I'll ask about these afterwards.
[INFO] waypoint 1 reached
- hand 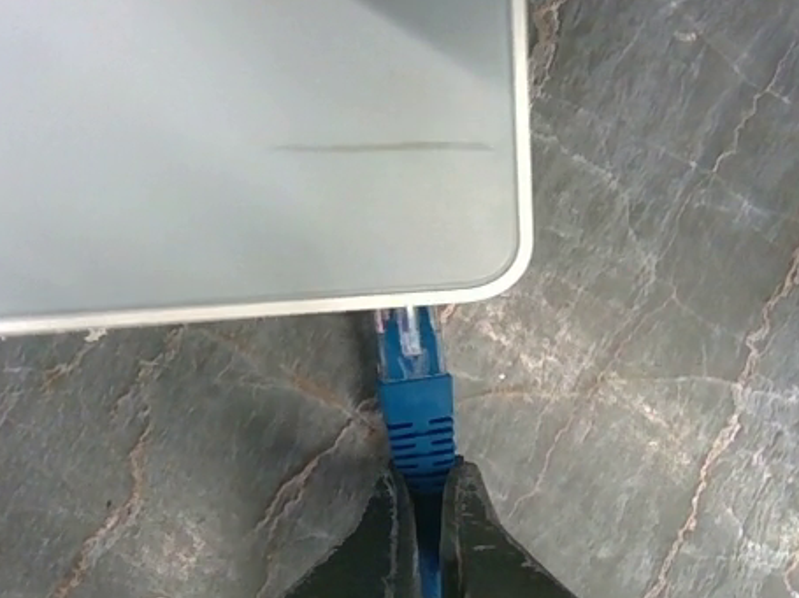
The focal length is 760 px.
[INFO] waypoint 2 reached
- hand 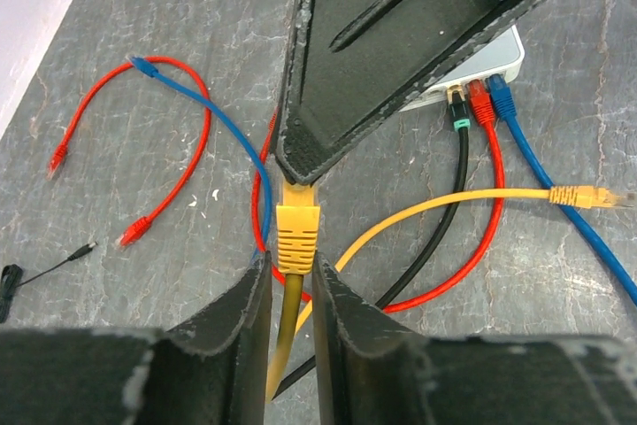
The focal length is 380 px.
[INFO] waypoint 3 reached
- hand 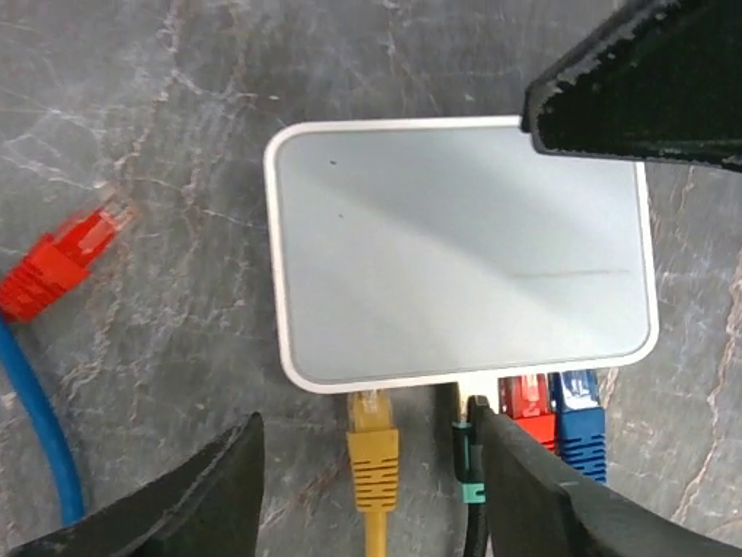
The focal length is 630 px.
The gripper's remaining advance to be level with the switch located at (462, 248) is 1.8 inches.
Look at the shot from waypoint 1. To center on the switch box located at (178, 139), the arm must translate left.
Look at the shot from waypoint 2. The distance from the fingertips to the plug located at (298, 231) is 1.4 inches.
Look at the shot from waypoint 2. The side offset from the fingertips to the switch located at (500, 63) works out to 6.0 inches to the right.
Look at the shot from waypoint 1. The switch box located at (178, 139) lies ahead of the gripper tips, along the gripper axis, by 1.0 inches.
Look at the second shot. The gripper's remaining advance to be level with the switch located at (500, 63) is 7.2 inches.
